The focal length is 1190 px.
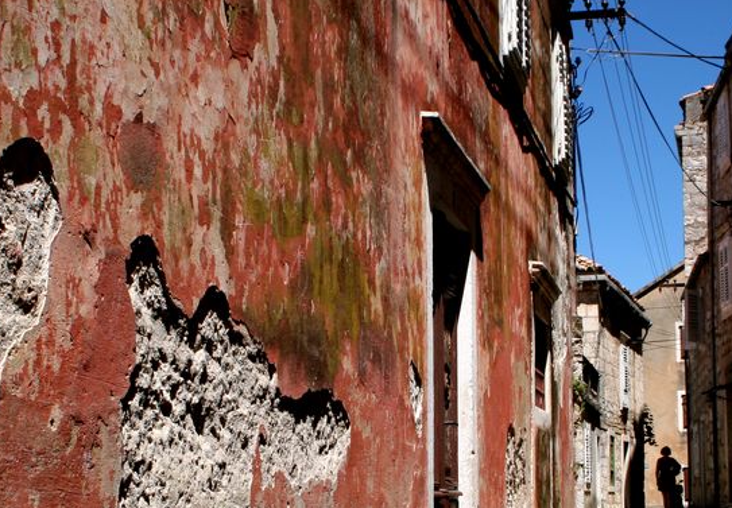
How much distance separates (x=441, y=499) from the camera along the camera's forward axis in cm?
634

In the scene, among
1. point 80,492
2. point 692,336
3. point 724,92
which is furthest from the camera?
point 692,336

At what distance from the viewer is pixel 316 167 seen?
14.0 ft

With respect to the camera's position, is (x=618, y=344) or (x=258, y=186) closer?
(x=258, y=186)

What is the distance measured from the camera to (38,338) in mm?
2373

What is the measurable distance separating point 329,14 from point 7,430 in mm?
2590

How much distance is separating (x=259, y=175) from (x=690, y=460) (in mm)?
24376

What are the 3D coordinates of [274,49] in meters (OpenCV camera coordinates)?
(-0.30, -0.66, 3.89)

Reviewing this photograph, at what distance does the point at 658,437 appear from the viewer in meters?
34.5

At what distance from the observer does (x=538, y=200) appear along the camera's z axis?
10.7 m

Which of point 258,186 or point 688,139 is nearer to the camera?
point 258,186

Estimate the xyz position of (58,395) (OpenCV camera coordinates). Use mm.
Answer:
(-636, 292, 2435)

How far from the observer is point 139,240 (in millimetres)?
2829

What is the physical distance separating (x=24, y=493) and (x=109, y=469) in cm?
36

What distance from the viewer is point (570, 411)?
41.8 ft

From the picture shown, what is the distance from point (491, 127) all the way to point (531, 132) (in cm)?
193

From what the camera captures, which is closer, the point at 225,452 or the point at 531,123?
the point at 225,452

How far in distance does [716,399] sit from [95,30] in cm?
2119

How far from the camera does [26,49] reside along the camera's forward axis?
7.86 ft

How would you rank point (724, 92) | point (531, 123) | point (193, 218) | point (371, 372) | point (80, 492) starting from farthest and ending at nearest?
point (724, 92) > point (531, 123) > point (371, 372) > point (193, 218) > point (80, 492)

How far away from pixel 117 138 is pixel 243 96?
88 centimetres

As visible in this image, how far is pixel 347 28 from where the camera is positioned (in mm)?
4706

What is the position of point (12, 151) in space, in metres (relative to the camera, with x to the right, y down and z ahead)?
(-0.69, -0.20, 2.34)
